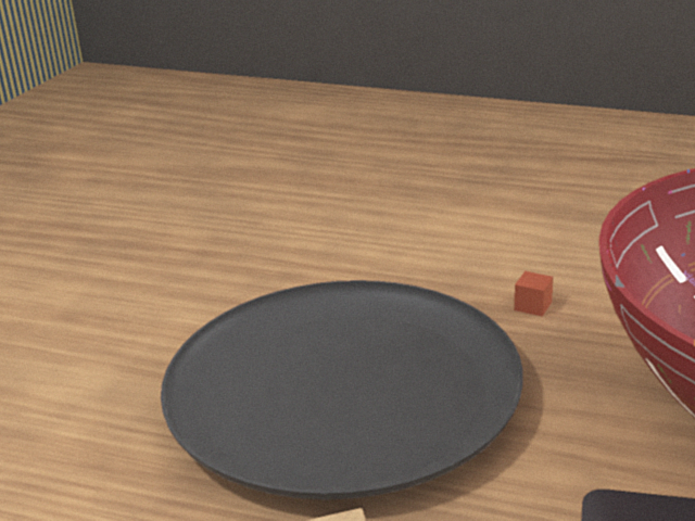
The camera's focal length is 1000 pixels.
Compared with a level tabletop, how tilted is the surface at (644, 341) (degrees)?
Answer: 70
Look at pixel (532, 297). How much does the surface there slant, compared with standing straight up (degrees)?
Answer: 0
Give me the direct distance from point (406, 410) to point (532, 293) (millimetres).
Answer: 133
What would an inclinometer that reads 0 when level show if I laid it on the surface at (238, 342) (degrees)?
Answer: 20
